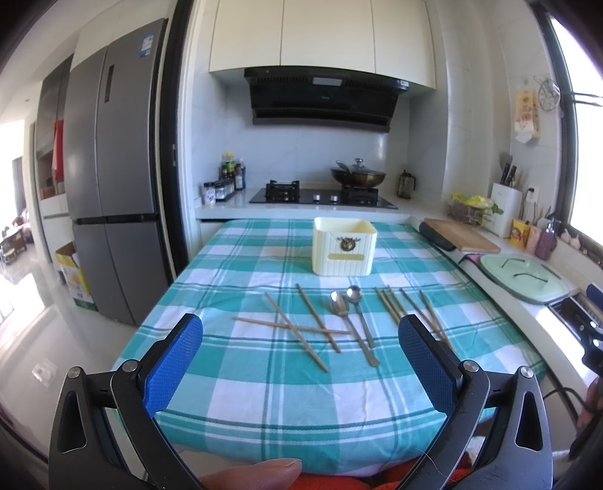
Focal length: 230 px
> Depth-wise, pixel [342, 416] or pixel [102, 195]: which comes first?
Pixel [342, 416].
> Depth-wise, pixel [484, 299] or pixel [284, 441]: which comes first?
Pixel [284, 441].
> Depth-wise, pixel [249, 333] or pixel [405, 123]: which comes first?
Pixel [249, 333].
> Guess how far pixel [209, 229] is from the lens.
About 1.060 meters.
> how far is it pixel [249, 333] to pixel [342, 416]
About 0.231 meters.
> How far apart, point to point, are pixel [209, 229] and pixel [284, 441]?
About 0.995 meters.
> Estimate the real-world distance between pixel [102, 195] and pixel [405, 123].
About 1.979 meters.
